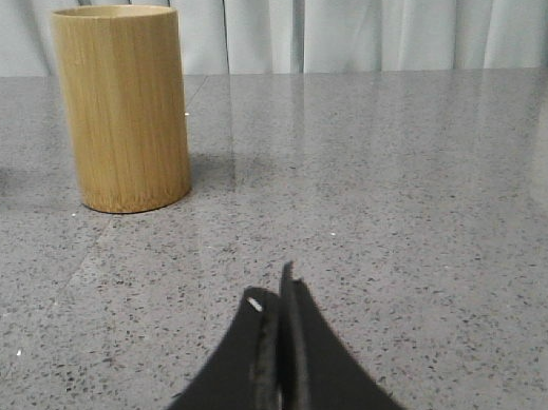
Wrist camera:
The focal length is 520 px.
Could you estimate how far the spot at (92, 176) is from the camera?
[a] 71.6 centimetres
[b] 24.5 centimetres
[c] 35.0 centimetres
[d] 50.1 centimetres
c
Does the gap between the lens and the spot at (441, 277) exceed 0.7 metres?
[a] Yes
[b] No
b
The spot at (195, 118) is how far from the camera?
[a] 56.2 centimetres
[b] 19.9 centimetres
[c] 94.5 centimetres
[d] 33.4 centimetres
a
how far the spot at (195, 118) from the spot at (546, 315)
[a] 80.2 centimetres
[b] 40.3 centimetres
b
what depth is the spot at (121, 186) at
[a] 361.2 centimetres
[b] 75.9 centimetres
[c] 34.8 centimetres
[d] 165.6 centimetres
c
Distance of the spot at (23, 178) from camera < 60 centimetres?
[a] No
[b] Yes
b
